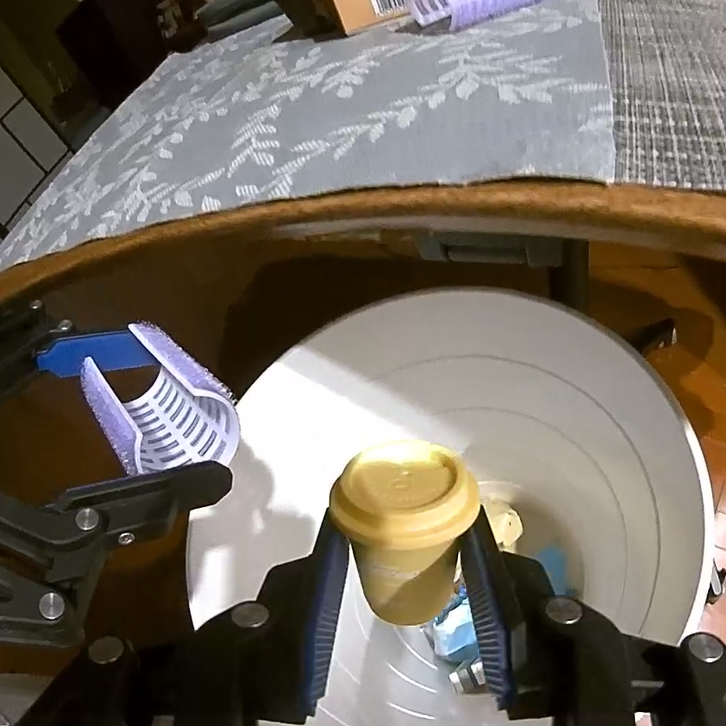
Operator: Does a 2.8 inches opening suffice to grasp the small cup located at column 404, row 502 across its width? Reply YES or NO.
Robot: YES
Operator: Report the depth value at the small cup located at column 404, row 502. (in inches) No need to be exact.
Robot: Its depth is about 4 inches.
